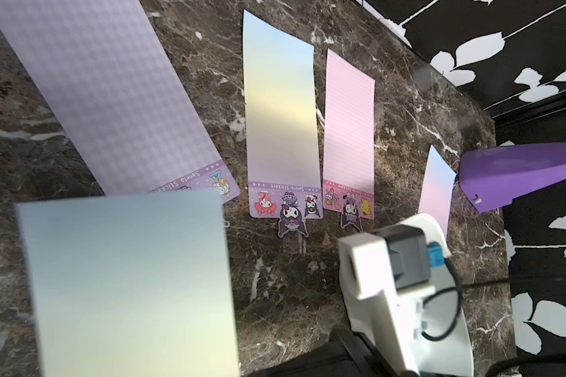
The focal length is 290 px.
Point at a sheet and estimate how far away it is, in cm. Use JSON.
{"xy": [72, 20], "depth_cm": 21.2}
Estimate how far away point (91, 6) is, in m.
0.221
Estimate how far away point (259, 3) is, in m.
0.323
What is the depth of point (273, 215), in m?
0.300
